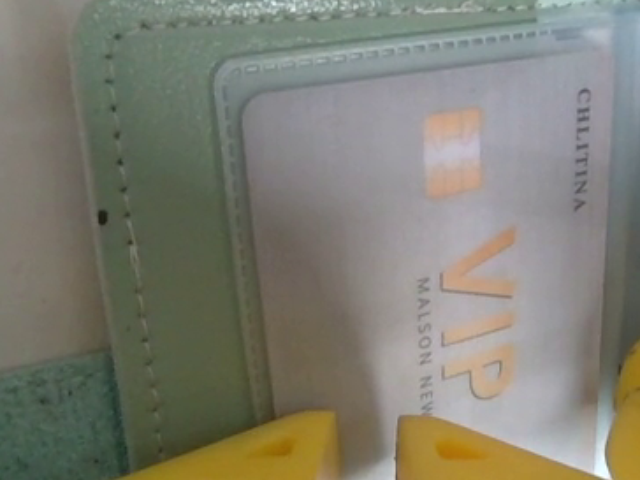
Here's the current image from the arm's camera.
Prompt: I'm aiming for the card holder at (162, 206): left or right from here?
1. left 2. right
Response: 1

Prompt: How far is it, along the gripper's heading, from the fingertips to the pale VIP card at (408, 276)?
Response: 0.008 metres

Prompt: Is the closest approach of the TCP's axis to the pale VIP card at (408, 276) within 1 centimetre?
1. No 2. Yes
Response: 1

